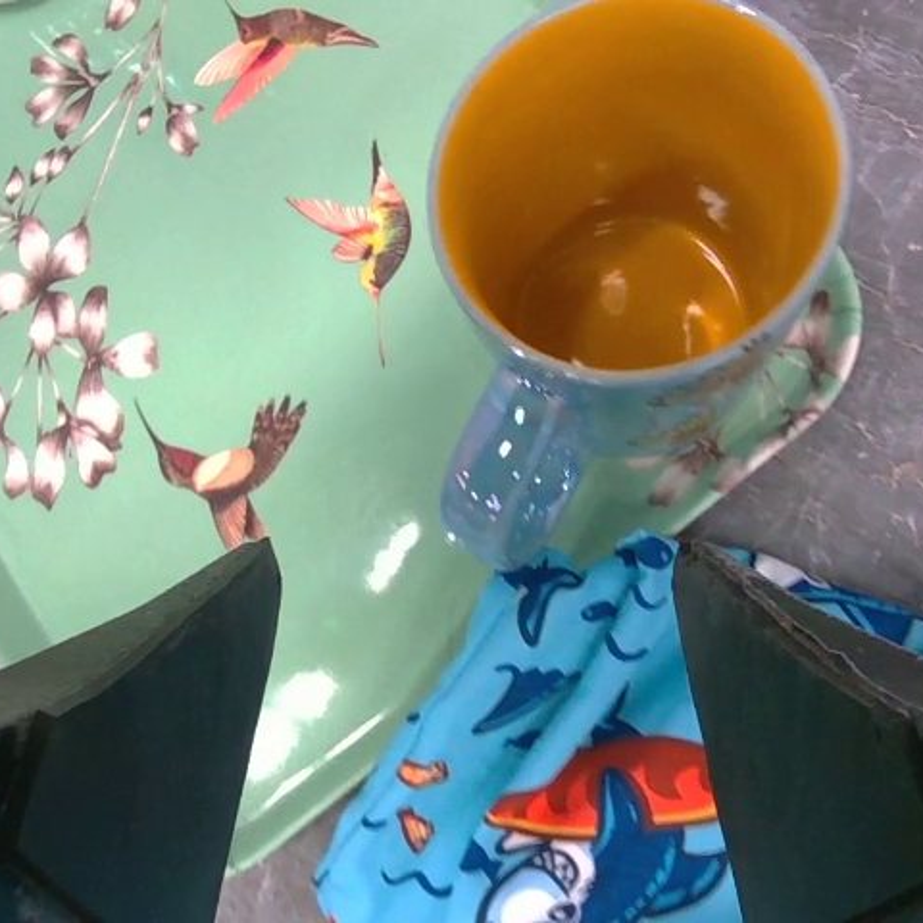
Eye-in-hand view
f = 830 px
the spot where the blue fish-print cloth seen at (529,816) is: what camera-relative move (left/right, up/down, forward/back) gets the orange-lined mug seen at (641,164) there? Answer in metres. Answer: left 0.031 meters / down 0.187 meters / forward 0.011 meters
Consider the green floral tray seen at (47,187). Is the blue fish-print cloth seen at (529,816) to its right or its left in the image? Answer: right
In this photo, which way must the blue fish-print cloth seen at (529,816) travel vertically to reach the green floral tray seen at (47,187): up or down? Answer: up
